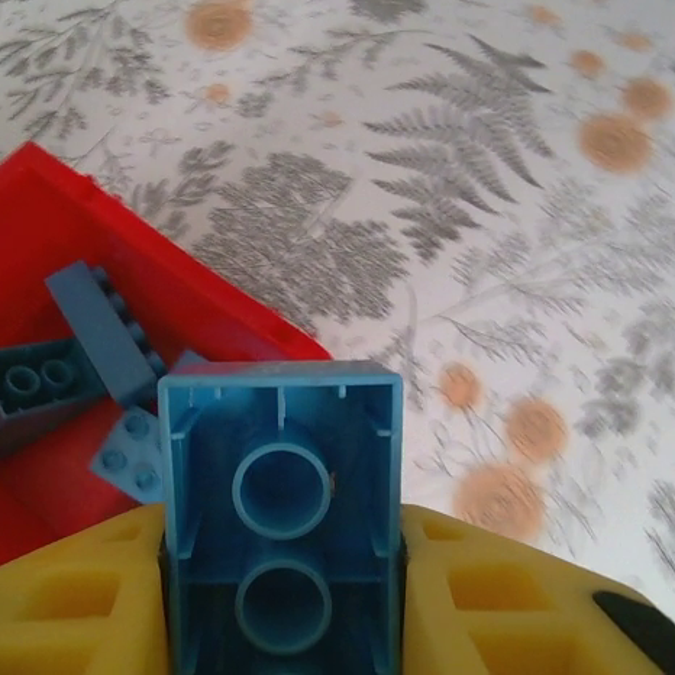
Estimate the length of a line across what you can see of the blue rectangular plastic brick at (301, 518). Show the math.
Physical size ≈ 3.0 cm
Edge pixels: (167, 518), (399, 518)
Size in pixels = 399 - 167 = 232 px
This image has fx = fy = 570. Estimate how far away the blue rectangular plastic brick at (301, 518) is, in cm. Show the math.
Distance = focal length · physical size / size in pixels = 570 · 3.0 / 232 = 7.4 cm
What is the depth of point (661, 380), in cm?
26.8
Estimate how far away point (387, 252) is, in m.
0.29
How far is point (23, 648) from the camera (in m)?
0.06
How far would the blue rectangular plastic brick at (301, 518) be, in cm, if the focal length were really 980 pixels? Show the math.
Distance = focal length · physical size / size in pixels = 980 · 3.0 / 232 = 12.7 cm
